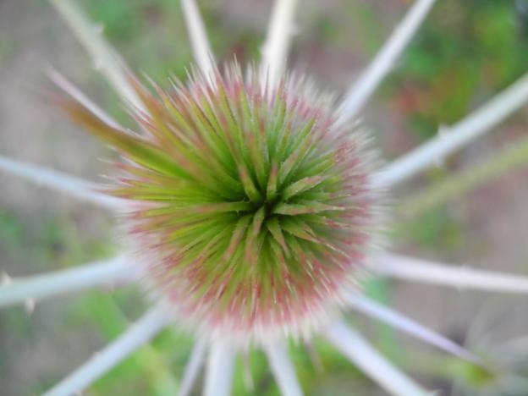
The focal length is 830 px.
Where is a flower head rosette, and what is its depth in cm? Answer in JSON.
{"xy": [244, 200], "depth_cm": 11.5}
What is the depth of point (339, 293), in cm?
12.6
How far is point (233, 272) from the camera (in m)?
0.116
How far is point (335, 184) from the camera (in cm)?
12.2
